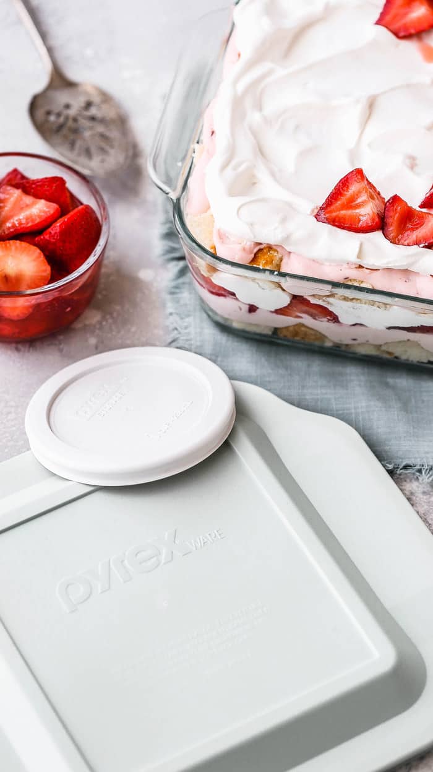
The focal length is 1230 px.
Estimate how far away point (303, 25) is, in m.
0.757
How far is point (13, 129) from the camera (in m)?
0.843
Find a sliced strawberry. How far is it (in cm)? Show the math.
Location: (354, 205)
Edges: (315, 215), (383, 199)
Span in pixels = sqrt((383 - 315)**2 + (215 - 199)**2) = 70 px
True span ~ 3.9 cm
Depth = focal length * true span / span in pixels = 1230 * 3.9 / 70 = 68.5 cm
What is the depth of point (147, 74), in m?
0.902
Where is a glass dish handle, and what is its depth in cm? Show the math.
Location: (187, 101)
Edges: (161, 189), (218, 10)
Span in pixels = sqrt((218 - 161)**2 + (189 - 10)**2) = 188 px
True span ~ 11.9 cm
Depth = focal length * true span / span in pixels = 1230 * 11.9 / 188 = 77.9 cm
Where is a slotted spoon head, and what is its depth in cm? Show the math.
Location: (83, 127)
Edges: (41, 92), (127, 162)
Span in pixels = sqrt((127 - 41)**2 + (162 - 92)**2) = 111 px
True span ~ 7.6 cm
Depth = focal length * true span / span in pixels = 1230 * 7.6 / 111 = 84.2 cm
